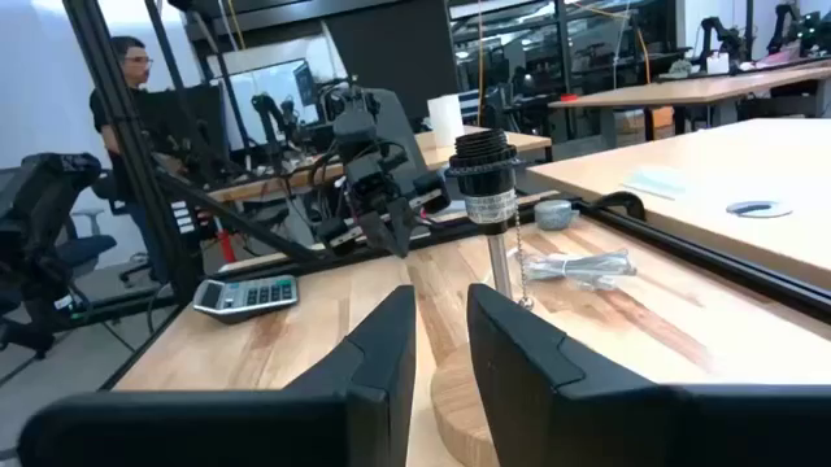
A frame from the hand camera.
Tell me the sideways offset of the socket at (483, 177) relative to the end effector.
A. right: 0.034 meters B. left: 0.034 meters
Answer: A. right: 0.034 meters
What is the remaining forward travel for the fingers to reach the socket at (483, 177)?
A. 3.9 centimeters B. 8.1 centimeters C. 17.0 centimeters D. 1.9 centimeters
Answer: C. 17.0 centimeters
